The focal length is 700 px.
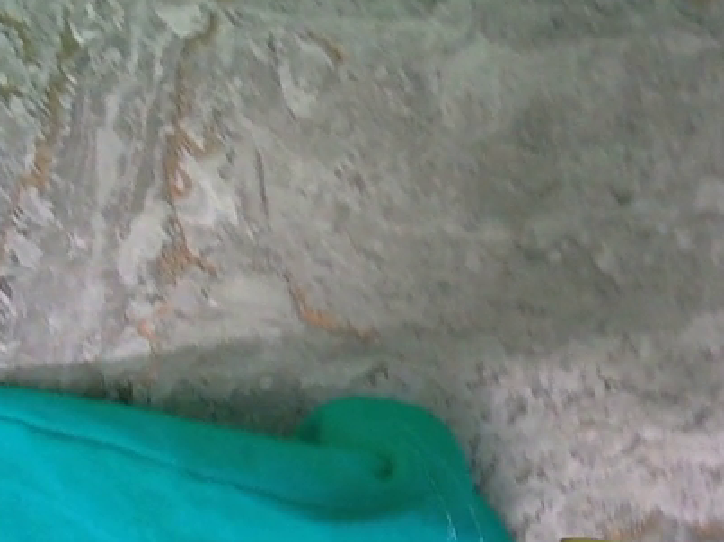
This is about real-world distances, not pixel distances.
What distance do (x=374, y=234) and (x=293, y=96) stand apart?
0.028 metres

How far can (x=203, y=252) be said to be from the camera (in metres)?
0.132

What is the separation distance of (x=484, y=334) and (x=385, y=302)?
0.018 meters

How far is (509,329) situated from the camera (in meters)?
0.119

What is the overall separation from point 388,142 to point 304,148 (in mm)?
15

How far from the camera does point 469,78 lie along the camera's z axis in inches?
4.60

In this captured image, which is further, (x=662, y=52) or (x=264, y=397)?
(x=264, y=397)

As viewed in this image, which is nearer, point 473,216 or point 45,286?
point 473,216

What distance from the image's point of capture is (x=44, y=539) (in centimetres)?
14.1

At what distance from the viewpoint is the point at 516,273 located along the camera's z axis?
0.386ft

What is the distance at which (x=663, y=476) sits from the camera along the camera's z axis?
114 millimetres

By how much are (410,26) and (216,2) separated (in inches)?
1.38

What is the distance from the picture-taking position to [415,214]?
0.398 ft

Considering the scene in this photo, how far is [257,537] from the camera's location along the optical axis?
0.410 feet

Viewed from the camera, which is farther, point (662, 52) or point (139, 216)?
point (139, 216)

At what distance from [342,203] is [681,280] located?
2.29 inches

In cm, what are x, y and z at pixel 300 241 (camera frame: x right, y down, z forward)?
(-1.1, -0.5, 12.7)

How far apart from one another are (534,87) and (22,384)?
0.116 m

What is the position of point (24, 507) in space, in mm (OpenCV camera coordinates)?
(-68, 48, 142)

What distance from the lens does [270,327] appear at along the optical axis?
0.130 meters

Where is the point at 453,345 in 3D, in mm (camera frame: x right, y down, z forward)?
(16, 13, 122)
